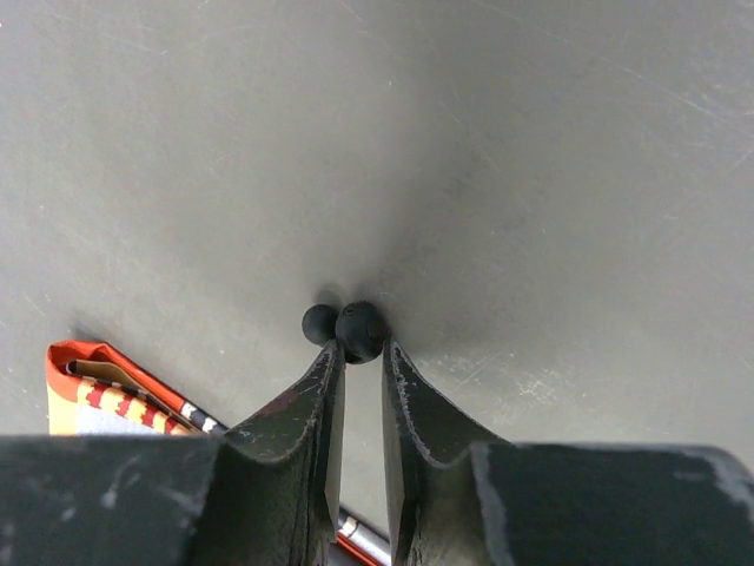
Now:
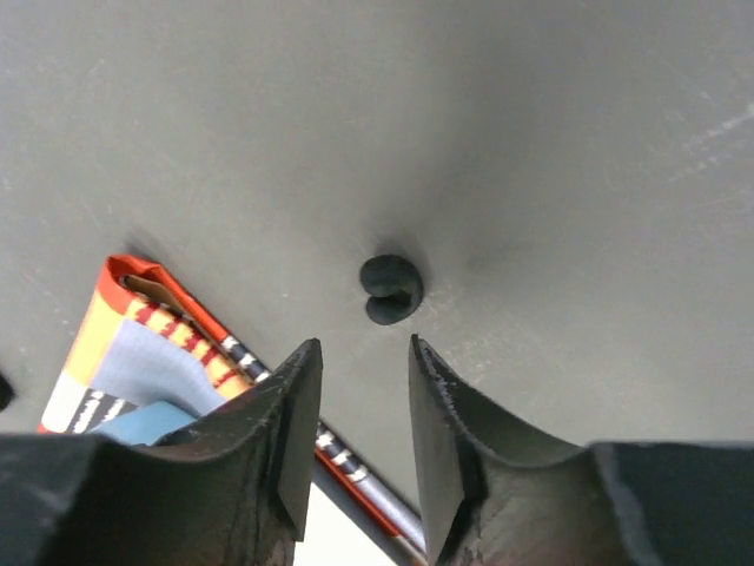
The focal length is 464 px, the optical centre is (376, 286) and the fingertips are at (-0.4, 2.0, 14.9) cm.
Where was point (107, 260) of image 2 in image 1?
[49, 349]
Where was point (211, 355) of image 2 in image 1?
[169, 427]
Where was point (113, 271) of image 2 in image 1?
[55, 360]
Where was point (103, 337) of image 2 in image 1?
[67, 429]
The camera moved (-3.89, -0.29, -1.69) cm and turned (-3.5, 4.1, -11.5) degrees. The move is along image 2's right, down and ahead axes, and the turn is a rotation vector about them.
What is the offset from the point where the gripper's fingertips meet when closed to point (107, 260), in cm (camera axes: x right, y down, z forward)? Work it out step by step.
Same point in image 1: (49, 349)
Lens distortion: small
Without the rotation = (49, 349) rotated by (3.5, -4.1, 11.5) degrees = (-6, 250)
Shift in x = -6 - 107 = -113 px
Pixels from centre = -6 - 376 = -382 px
Depth = (focal length · move right - pixels from centre · move ahead) / shift = (464 · (-3.89) - (-382) · (-1.69)) / (-113) = (-1804.96 - 645.58) / (-113) = -2450.54 / (-113) = 21.7 cm
Right of the camera = (x - centre x) · depth / focal length = (107 - 376) · 21.7 / 464 = -12.6 cm
Down from the camera = (y - centre y) · depth / focal length = (260 - 286) · 21.7 / 464 = -1.2 cm
From the fingertips = (right, down, depth) - fingertips = (-12.6, -1.2, 21.7) - (-0.4, 2.0, 14.9) = (-12.2, -3.2, 6.8) cm
If I closed now, would that point be between the fingertips? no
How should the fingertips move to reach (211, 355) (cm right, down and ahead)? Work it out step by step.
Same point in image 1: (169, 427)
Lens distortion: small
Without the rotation = (169, 427) rotated by (3.5, -4.1, 11.5) degrees = (109, 353)
Shift in x = 109 - 211 = -102 px
Pixels from centre = 109 - 376 = -267 px
Depth = (focal length · move right - pixels from centre · move ahead) / shift = (464 · (-3.89) - (-267) · (-1.69)) / (-102) = (-1804.96 - 451.23) / (-102) = -2256.19 / (-102) = 22.1 cm
Right of the camera = (x - centre x) · depth / focal length = (211 - 376) · 22.1 / 464 = -7.9 cm
Down from the camera = (y - centre y) · depth / focal length = (355 - 286) · 22.1 / 464 = 3.3 cm
From the fingertips = (right, down, depth) - fingertips = (-7.9, 3.3, 22.1) - (-0.4, 2.0, 14.9) = (-7.5, 1.3, 7.2) cm
If I closed now, would that point be between the fingertips? no
